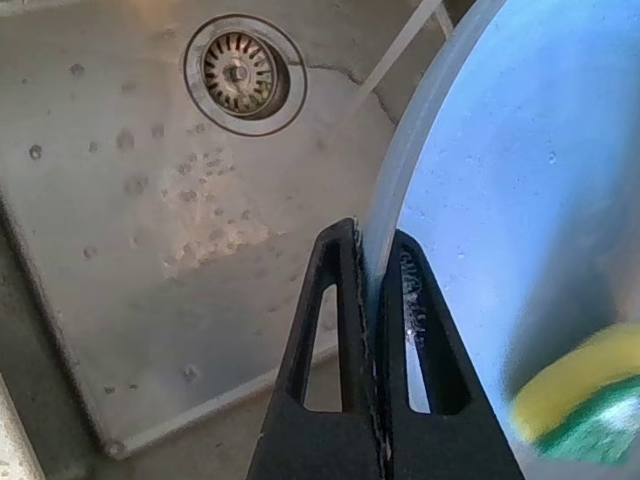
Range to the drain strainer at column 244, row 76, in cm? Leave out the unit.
54.0

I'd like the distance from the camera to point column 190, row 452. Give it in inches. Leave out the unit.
17.1

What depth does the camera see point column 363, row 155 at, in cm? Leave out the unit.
57.9

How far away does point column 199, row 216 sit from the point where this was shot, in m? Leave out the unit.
0.501

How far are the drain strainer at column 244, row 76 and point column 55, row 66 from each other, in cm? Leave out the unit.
16.4

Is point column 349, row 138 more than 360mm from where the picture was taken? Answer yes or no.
Yes.

